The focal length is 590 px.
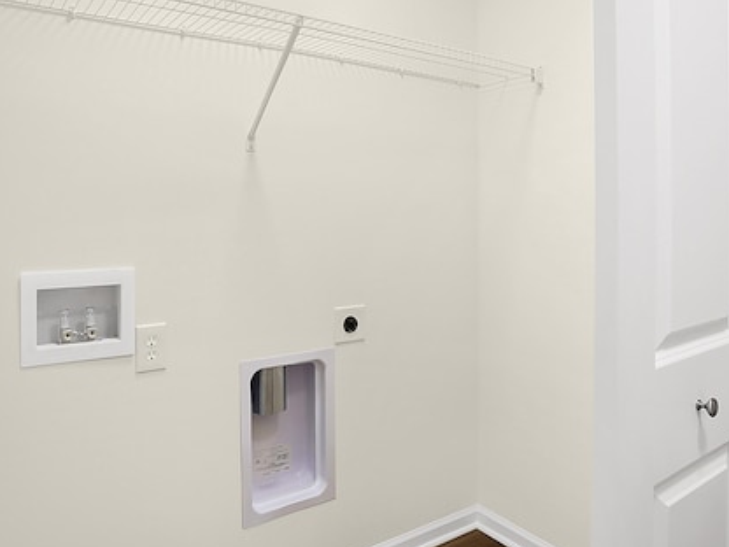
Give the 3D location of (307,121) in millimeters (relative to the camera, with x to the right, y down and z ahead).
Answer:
(-185, -496, 1907)

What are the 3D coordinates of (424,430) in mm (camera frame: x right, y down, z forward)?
(233, 601, 2273)

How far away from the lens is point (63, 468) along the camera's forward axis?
5.10 feet

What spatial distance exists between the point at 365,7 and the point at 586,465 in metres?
1.75

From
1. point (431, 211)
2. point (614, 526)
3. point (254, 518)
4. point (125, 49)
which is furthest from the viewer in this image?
point (431, 211)

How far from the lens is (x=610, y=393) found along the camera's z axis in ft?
2.83

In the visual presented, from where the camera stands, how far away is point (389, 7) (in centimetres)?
208

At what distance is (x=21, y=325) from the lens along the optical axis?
1470mm

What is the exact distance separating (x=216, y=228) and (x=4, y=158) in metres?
0.56

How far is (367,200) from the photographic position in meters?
2.07

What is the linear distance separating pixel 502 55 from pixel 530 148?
399 mm

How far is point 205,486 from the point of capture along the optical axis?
70.1 inches

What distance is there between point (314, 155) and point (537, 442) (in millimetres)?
1325

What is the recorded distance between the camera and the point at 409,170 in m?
2.16

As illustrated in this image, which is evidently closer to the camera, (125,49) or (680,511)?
(680,511)

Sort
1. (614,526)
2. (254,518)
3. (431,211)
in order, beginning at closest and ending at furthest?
1. (614,526)
2. (254,518)
3. (431,211)

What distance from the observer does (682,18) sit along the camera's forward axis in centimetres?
92

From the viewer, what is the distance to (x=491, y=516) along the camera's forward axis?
2383 mm

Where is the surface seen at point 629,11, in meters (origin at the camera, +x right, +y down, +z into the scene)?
(0.39, -0.38, 0.84)

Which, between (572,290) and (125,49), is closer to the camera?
(125,49)

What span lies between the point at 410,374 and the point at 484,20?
1.42m

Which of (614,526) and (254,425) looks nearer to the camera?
(614,526)

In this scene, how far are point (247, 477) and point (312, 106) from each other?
3.94 ft
